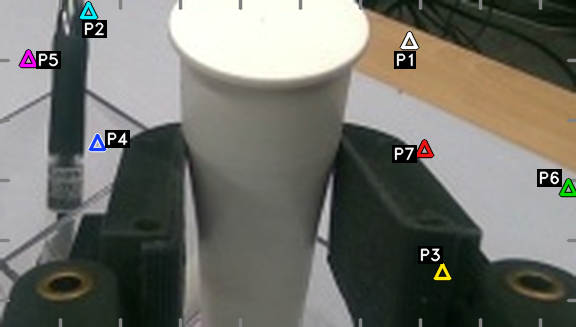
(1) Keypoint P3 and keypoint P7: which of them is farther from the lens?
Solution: Keypoint P7.
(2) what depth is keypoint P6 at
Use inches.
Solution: 13.6 in.
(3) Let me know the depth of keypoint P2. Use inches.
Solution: 17.3 in.
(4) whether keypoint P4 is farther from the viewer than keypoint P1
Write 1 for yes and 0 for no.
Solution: 0
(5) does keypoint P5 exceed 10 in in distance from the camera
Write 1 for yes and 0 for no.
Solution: 1
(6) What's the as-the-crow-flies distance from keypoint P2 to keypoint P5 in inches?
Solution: 2.7 in.
